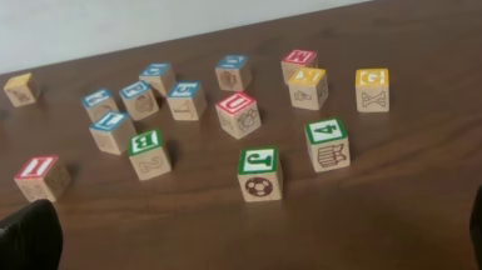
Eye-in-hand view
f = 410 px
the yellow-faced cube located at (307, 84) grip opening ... 38 mm.
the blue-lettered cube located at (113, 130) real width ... 39 mm.
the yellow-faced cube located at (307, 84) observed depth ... 397 mm.
